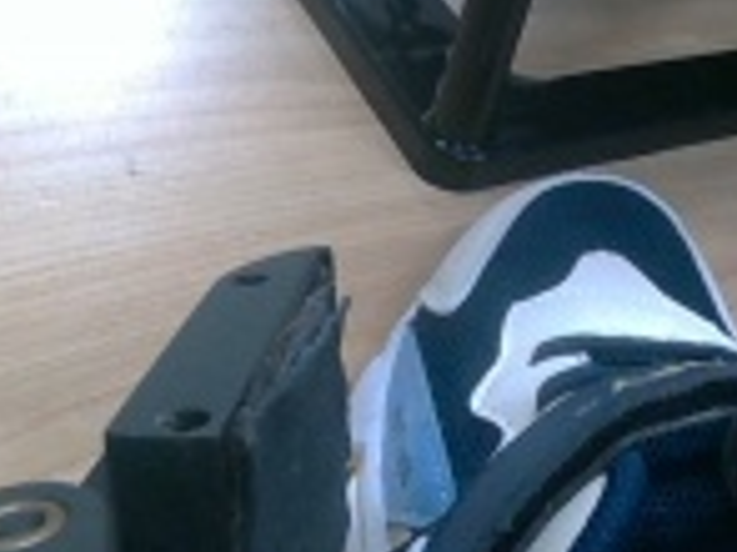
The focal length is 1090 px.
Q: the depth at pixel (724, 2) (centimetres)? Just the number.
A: 41.0
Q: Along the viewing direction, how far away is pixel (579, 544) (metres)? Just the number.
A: 0.136
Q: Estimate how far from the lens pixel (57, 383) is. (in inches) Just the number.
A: 9.6
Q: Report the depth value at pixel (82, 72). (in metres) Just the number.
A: 0.314
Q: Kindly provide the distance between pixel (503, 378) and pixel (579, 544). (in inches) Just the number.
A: 2.5
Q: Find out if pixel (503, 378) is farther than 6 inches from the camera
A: yes
